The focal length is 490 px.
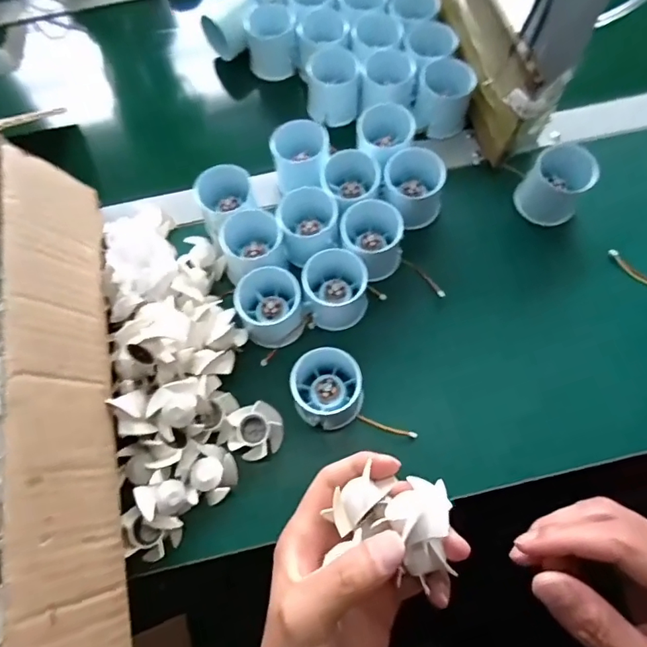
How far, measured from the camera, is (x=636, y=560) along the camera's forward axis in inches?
8.86

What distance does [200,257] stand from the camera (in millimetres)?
446

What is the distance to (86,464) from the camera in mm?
325

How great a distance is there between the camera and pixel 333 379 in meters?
0.389

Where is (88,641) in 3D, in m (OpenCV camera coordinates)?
(-0.138, 0.187, 0.286)

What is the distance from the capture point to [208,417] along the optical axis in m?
0.398

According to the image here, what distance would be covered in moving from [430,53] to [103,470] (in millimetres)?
495

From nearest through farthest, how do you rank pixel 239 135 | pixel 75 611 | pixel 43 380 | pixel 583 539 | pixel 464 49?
1. pixel 583 539
2. pixel 75 611
3. pixel 43 380
4. pixel 464 49
5. pixel 239 135

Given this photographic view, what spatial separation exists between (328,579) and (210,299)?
0.846 ft

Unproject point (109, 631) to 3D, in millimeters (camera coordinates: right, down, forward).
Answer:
(-132, 189, 299)

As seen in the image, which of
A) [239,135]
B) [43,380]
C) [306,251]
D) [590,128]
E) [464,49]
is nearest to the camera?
[43,380]

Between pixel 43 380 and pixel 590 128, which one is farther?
pixel 590 128

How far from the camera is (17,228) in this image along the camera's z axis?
13.15 inches

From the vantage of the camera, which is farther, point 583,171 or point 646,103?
point 646,103

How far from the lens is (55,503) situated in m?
0.296

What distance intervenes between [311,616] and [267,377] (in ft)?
0.703

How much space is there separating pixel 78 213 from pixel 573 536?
40.7 cm

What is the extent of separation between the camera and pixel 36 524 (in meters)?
0.281

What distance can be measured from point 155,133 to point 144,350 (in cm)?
67.1

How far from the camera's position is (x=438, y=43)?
1.656 ft

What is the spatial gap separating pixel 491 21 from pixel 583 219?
309mm

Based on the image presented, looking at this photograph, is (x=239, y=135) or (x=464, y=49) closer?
(x=464, y=49)

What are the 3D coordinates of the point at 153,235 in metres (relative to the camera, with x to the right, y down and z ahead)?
(-0.153, -0.080, 0.440)
